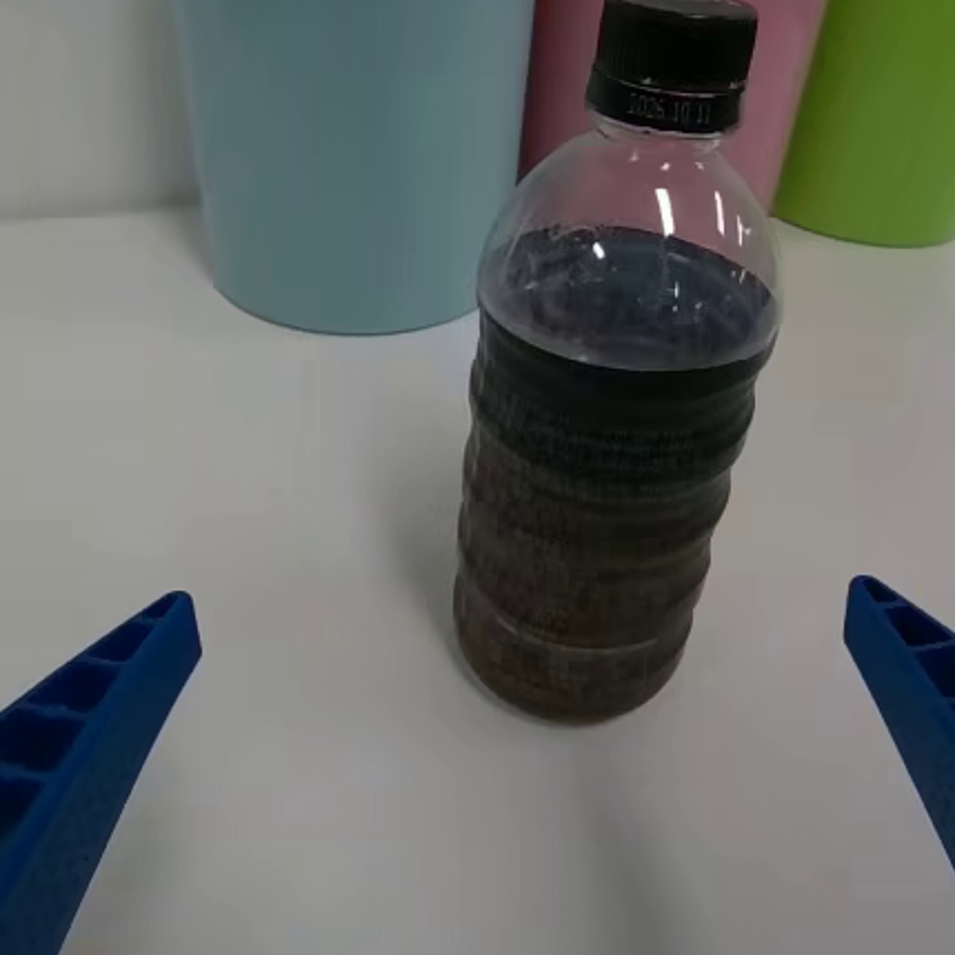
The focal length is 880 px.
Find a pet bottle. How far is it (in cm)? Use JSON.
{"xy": [616, 383], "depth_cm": 17.9}
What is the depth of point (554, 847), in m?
0.21
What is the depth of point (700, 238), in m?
0.18
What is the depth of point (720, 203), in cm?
17.9
